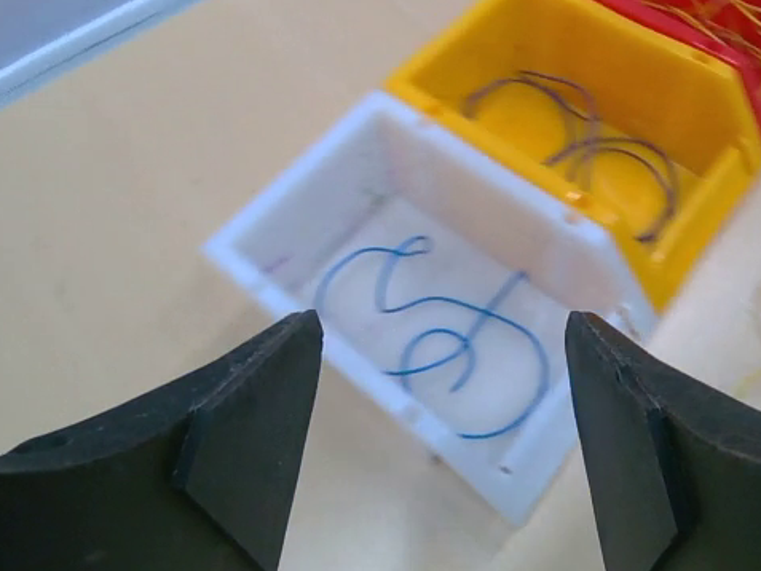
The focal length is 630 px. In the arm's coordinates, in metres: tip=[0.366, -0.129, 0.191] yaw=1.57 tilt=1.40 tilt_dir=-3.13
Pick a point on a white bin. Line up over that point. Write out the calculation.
White bin: at (393, 182)
Spot straight below the gripper: (469, 432)
Gap right in the image ≈ -0.046 m
Gap up in the image ≈ 0.157 m
Image right, in the arm's axes = (cos(yaw), sin(yaw)) = (cos(1.57), sin(1.57)) = (0.001, 1.000)
Image up, in the arm's axes = (-sin(yaw), cos(yaw)) = (-1.000, 0.001)
Move = gap right × image right + gap up × image up = -0.046 × (0.001, 1.000) + 0.157 × (-1.000, 0.001) = (-0.157, -0.046) m
Goal = tip + move = (0.366, -0.129) + (-0.157, -0.046) = (0.209, -0.175) m
Distance to move = √((-0.157)² + (-0.046)²) = 0.164 m
Lined up to begin with (within 0.02 m)? 0.164 ≥ 0.02, so no
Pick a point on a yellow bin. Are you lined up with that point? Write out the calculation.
Yellow bin: at (662, 93)
Spot straight below the gripper: (469, 432)
Gap right in the image ≈ 0.108 m
Gap up in the image ≈ 0.189 m
Image right, in the arm's axes = (cos(yaw), sin(yaw)) = (cos(1.57), sin(1.57)) = (0.001, 1.000)
Image up, in the arm's axes = (-sin(yaw), cos(yaw)) = (-1.000, 0.001)
Move = gap right × image right + gap up × image up = 0.108 × (0.001, 1.000) + 0.189 × (-1.000, 0.001) = (-0.189, 0.108) m
Goal = tip + move = (0.366, -0.129) + (-0.189, 0.108) = (0.177, -0.021) m
Distance to move = √((-0.189)² + 0.108²) = 0.218 m
Lined up (within 0.02 m)? 0.218 ≥ 0.02, so no
